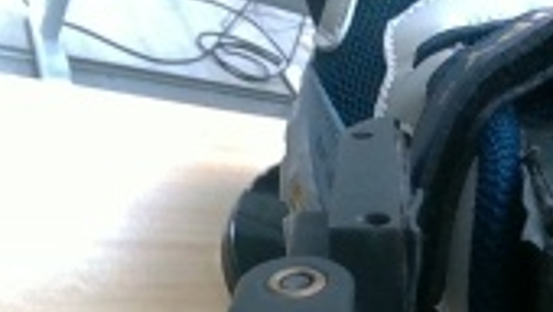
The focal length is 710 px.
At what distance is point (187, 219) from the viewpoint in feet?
1.518

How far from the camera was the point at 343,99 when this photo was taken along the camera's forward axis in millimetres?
165

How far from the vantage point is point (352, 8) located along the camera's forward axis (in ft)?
0.579

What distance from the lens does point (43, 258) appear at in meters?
0.392

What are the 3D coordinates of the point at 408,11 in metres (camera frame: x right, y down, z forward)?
(0.032, -0.035, 0.170)

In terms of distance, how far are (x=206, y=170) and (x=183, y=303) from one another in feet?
0.447

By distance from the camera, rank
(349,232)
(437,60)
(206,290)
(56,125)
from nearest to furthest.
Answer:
(349,232) < (437,60) < (206,290) < (56,125)

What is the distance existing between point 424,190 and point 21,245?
13.25 inches

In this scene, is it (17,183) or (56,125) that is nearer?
(17,183)

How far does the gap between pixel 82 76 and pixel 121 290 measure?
1.526 m

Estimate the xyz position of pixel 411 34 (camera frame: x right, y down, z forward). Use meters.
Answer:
(0.031, -0.028, 0.159)

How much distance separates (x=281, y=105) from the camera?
2117 millimetres

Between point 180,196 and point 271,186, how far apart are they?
0.064 meters

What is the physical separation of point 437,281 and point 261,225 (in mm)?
369

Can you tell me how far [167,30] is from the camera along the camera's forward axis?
2255 mm

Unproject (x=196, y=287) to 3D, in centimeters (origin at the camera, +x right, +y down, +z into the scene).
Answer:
(-4.3, 7.5, 41.2)

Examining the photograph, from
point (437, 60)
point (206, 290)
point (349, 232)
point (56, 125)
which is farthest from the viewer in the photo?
point (56, 125)

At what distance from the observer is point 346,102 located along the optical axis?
0.539 feet

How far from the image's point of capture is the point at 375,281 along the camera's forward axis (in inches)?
3.24

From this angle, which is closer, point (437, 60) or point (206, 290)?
point (437, 60)

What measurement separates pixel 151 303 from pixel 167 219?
0.247ft

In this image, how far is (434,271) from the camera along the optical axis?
3.72 inches

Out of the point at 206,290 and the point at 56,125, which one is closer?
the point at 206,290
